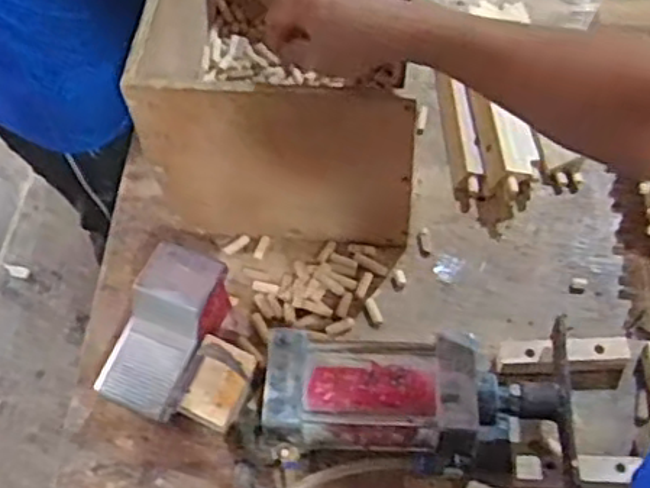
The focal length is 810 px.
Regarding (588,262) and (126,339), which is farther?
(588,262)

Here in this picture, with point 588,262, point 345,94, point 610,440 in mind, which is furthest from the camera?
point 588,262

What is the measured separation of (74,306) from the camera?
180.5cm

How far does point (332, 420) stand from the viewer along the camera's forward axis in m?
0.694

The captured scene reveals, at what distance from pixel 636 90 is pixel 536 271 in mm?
354

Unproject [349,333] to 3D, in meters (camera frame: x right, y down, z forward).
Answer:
(0.025, 0.091, 0.821)

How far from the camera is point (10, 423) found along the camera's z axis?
5.363ft

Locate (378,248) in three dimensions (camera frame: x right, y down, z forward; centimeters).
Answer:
(5.8, 0.5, 87.4)

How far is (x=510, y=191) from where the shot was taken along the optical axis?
88.2 cm

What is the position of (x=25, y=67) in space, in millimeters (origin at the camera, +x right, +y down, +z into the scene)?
(-340, -200, 917)

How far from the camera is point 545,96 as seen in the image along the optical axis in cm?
57.7

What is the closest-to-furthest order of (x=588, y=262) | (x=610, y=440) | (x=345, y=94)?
(x=345, y=94) → (x=610, y=440) → (x=588, y=262)

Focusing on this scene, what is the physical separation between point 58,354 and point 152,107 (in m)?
1.137

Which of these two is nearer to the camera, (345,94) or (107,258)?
(345,94)

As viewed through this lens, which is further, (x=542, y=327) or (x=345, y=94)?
(x=542, y=327)

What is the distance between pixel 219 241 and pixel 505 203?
0.320 metres

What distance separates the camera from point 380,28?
61.3 cm

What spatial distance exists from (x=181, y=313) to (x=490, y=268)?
331mm

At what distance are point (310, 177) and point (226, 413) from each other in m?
0.234

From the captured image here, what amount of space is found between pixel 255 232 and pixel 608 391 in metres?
0.403

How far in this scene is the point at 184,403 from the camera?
74.5 centimetres

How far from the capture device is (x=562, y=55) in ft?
1.856

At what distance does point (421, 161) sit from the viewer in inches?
37.68
